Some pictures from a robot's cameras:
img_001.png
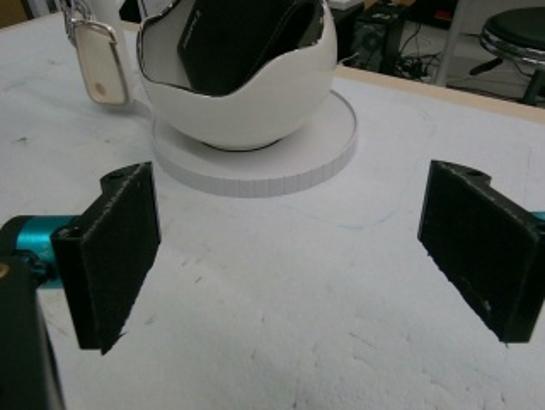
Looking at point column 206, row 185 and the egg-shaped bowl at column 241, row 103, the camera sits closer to the egg-shaped bowl at column 241, row 103.
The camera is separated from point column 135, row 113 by 34 cm.
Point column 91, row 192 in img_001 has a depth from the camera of 25 cm.
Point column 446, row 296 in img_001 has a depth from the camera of 19 cm.
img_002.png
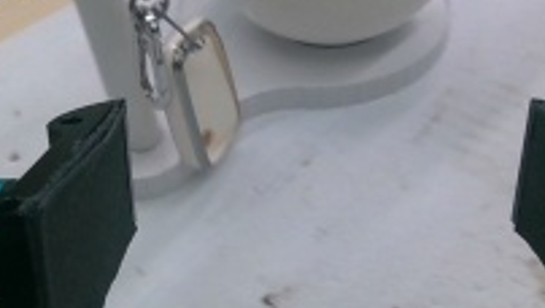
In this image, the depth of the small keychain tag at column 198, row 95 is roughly 26 cm.
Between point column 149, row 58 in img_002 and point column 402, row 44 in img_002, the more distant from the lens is point column 402, row 44 in img_002.
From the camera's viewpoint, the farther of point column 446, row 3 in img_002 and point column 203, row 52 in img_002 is point column 446, row 3 in img_002.
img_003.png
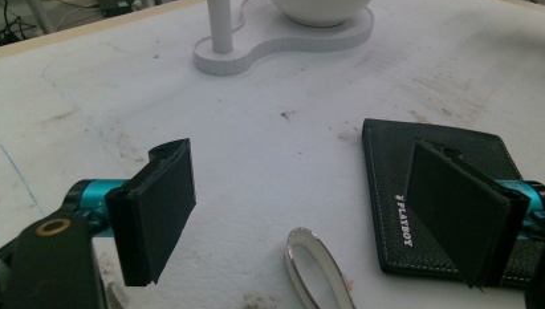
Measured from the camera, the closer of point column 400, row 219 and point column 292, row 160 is point column 400, row 219.
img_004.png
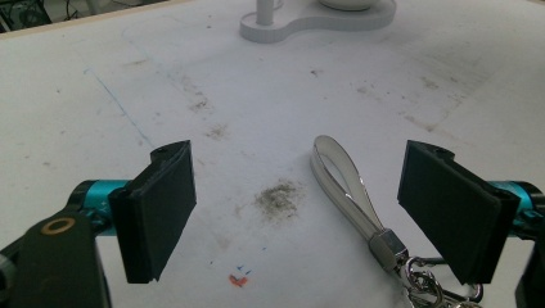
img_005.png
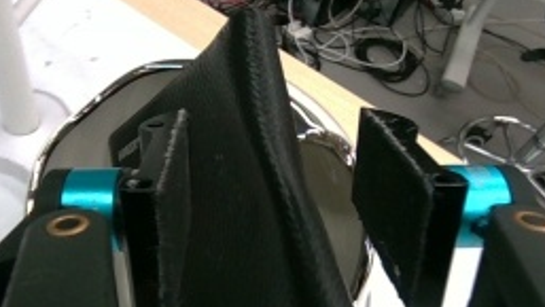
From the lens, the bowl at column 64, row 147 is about 18 cm away.
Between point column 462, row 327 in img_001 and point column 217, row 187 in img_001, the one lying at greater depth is point column 217, row 187 in img_001.
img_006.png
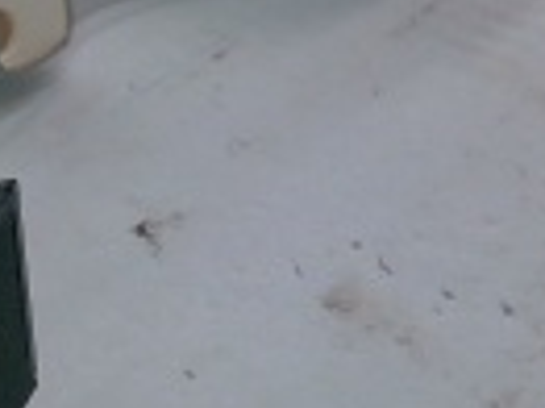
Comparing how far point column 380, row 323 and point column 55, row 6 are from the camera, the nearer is point column 380, row 323.
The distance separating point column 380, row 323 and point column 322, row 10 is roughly 13 cm.
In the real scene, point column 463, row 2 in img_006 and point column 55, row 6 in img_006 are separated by 14 cm, point to point.
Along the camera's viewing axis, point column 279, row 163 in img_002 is 29 cm out.
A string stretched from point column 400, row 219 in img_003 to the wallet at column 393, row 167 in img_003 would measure 4 cm.
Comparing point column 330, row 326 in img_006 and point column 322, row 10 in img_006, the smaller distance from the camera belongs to point column 330, row 326 in img_006.
